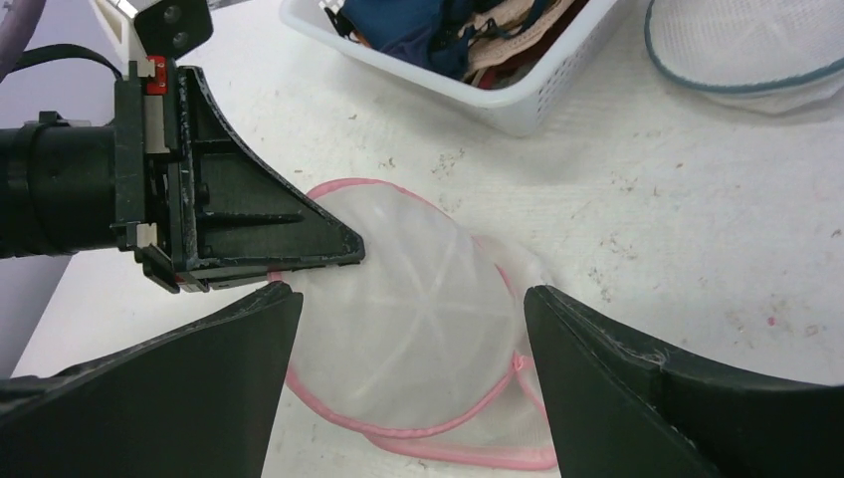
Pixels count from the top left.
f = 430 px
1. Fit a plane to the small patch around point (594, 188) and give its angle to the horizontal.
~0°.
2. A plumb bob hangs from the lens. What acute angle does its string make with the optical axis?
~33°.
